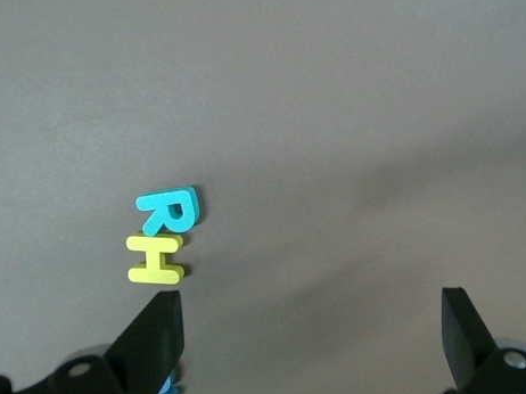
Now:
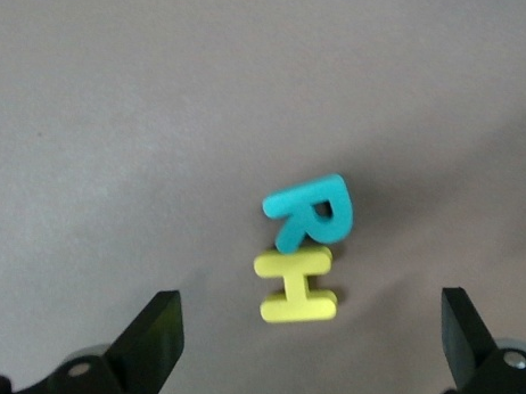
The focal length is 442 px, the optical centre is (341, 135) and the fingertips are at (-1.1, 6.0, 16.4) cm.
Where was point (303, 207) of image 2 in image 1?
[162, 206]
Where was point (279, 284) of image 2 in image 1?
[142, 257]
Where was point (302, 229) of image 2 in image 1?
[161, 221]
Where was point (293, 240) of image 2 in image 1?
[154, 228]
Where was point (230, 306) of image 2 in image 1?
[108, 269]
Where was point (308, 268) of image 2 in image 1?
[163, 248]
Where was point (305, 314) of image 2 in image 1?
[158, 279]
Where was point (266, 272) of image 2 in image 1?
[134, 248]
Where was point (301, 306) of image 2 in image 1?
[156, 274]
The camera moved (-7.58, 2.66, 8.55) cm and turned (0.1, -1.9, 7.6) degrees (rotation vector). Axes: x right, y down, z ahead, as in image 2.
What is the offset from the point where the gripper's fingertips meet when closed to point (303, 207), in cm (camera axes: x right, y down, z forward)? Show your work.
Same point in image 1: (162, 206)
Lens distortion: small
With the camera's turn undone = (162, 206) rotated by (-0.1, 1.9, -7.6) degrees = (190, 228)
Shift in x = 190 - 303 = -113 px
Pixels from centre = 190 - 341 = -151 px
Depth = (focal length * move right - pixels from centre * move ahead) / shift = (442 * (-7.58) - (-151) * 8.55) / (-113) = (-3350.36 - (-1291.05)) / (-113) = -2059.31 / (-113) = 18.2 cm
Right of the camera = (x - centre x) * depth / focal length = (303 - 341) * 18.2 / 442 = -1.6 cm
Down from the camera = (y - centre y) * depth / focal length = (207 - 135) * 18.2 / 442 = 3.0 cm
Offset = (right, down, depth) - fingertips = (-1.6, 3.0, 18.2) - (-1.1, 6.0, 16.4) = (-0.5, -3.0, 1.8) cm
Is that point where the fingertips would close? no
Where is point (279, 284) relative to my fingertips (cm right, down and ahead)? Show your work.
Same point in image 1: (142, 257)
Lens distortion: small
With the camera's turn undone = (142, 257) rotated by (-0.1, 1.9, -7.6) degrees = (177, 280)
Shift in x = 177 - 279 = -102 px
Pixels from centre = 177 - 341 = -164 px
Depth = (focal length * move right - pixels from centre * move ahead) / shift = (442 * (-7.58) - (-164) * 8.55) / (-102) = (-3350.36 - (-1402.2)) / (-102) = -1948.16 / (-102) = 19.1 cm
Right of the camera = (x - centre x) * depth / focal length = (279 - 341) * 19.1 / 442 = -2.7 cm
Down from the camera = (y - centre y) * depth / focal length = (284 - 135) * 19.1 / 442 = 6.4 cm
Offset = (right, down, depth) - fingertips = (-2.7, 6.4, 19.1) - (-1.1, 6.0, 16.4) = (-1.6, 0.4, 2.7) cm
Is that point where the fingertips would close? no
